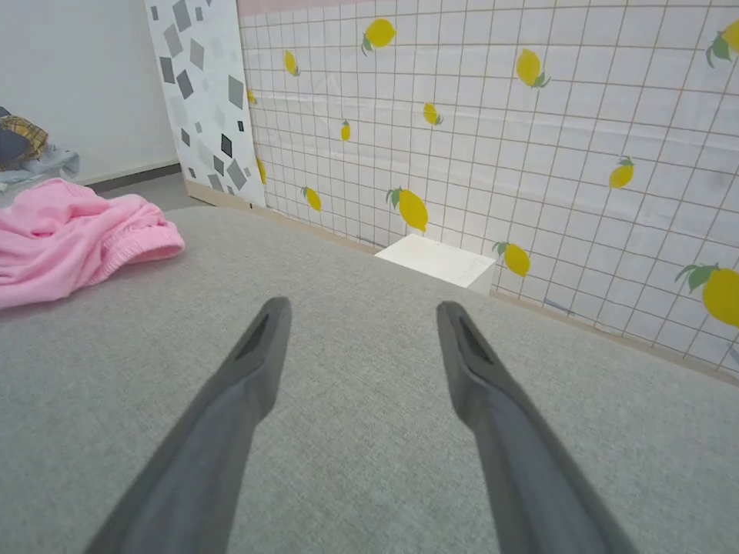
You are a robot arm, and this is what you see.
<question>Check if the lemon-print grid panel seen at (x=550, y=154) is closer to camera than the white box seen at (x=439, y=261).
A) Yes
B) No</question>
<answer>A)</answer>
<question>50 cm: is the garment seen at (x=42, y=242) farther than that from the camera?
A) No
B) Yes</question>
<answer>A)</answer>
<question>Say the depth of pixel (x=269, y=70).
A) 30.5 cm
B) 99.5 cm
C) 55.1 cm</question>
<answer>B)</answer>
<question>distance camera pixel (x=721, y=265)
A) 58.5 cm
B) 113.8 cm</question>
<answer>A)</answer>
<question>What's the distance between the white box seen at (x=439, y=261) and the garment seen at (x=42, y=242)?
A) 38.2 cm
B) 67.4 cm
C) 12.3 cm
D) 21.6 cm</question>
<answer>B)</answer>
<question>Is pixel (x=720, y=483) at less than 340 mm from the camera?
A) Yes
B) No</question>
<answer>A)</answer>
